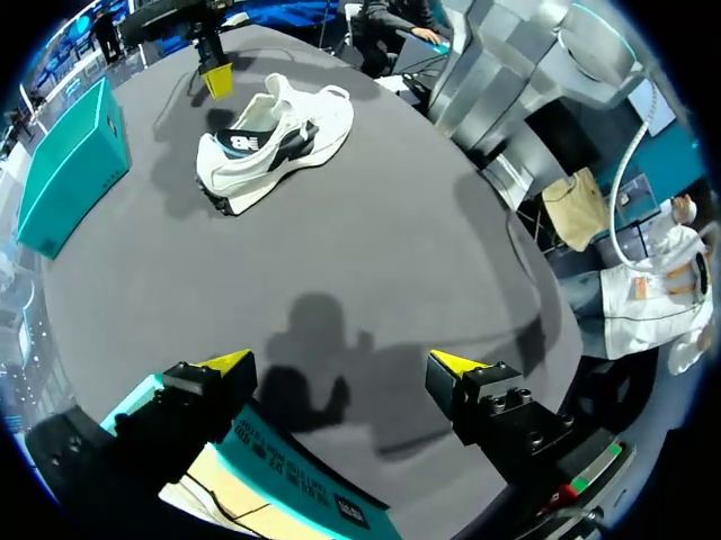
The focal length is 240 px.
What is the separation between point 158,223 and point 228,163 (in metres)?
0.179

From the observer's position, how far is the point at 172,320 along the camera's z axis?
256mm

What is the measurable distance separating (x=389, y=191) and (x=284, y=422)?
38.1 cm

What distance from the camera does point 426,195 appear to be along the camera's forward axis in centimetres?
39.4

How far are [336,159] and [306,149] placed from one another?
70 millimetres

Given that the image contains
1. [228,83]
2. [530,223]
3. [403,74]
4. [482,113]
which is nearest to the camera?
[228,83]

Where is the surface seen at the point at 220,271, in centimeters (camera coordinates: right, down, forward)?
(-18.1, 0.3, 29.0)

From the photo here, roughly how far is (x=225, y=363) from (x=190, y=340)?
0.833 ft

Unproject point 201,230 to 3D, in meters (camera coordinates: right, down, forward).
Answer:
(-0.224, -0.058, 0.297)

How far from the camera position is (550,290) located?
0.414 m

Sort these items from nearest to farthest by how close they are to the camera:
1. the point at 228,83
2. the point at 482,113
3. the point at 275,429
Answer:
the point at 228,83
the point at 275,429
the point at 482,113

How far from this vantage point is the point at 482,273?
0.377 meters

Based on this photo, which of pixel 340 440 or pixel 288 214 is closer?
pixel 340 440

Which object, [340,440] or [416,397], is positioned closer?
[340,440]

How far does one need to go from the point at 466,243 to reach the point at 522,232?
18.8cm

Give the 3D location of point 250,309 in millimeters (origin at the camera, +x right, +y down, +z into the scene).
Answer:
(-133, 53, 287)

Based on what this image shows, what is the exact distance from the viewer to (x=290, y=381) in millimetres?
273

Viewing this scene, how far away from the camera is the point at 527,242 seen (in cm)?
43.0

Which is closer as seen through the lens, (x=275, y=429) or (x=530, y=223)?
(x=275, y=429)

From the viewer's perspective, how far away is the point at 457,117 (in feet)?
2.053

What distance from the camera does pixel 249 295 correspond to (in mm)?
292

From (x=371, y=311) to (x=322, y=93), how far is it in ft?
1.146

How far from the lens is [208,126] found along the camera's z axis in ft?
1.128
